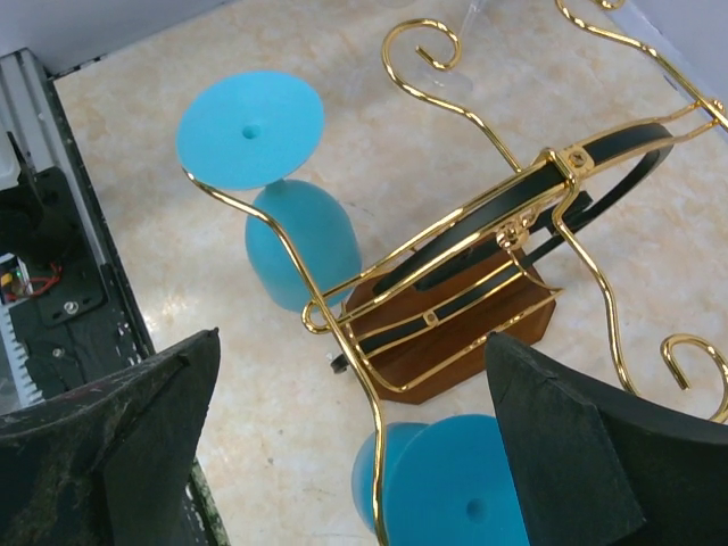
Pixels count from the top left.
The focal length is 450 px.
viewer distance to the point at x=175, y=85 (mm) = 586
the point at x=464, y=66 camera depth (mm) = 576
distance from camera to the point at x=411, y=406 (mm) = 449
